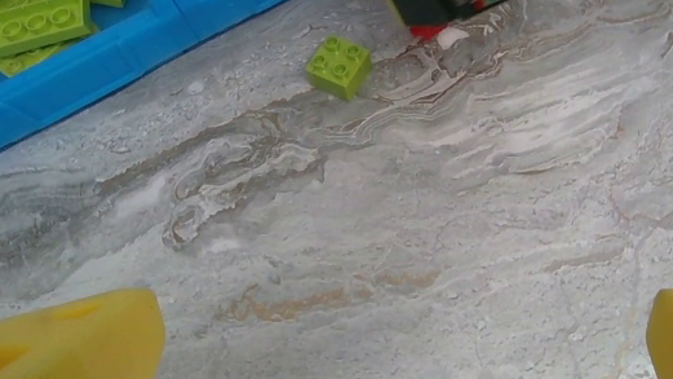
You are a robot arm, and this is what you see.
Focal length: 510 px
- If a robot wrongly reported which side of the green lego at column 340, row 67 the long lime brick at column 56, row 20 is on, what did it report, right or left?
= right
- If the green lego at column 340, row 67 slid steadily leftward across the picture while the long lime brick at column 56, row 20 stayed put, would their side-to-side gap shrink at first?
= yes
